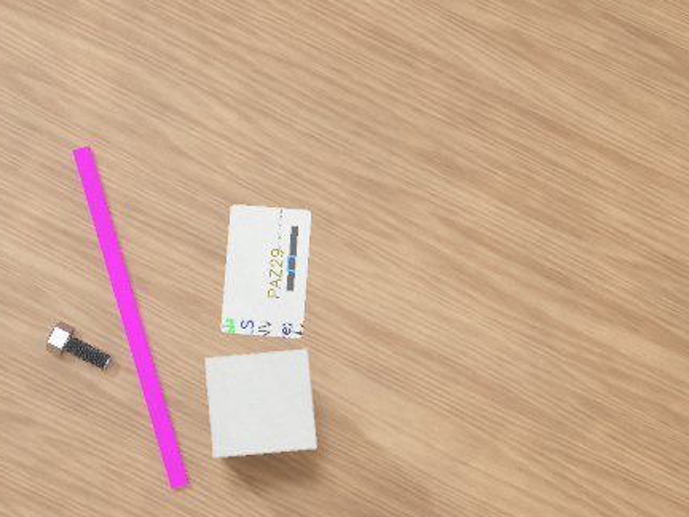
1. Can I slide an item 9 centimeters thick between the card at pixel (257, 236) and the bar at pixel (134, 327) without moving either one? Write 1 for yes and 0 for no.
0
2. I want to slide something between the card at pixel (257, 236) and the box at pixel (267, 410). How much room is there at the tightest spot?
About 2 centimeters.
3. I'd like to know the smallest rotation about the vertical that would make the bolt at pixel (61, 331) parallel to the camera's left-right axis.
About 26°.
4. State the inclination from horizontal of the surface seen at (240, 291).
About 0°.
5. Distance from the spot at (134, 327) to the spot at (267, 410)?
About 20 centimeters.
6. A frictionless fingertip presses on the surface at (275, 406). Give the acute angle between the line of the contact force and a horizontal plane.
About 90°.
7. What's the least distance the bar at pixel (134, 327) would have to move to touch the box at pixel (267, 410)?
About 2 centimeters.
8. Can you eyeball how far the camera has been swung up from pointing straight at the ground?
About 10°.
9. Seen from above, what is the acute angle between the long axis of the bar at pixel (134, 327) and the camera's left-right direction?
About 73°.
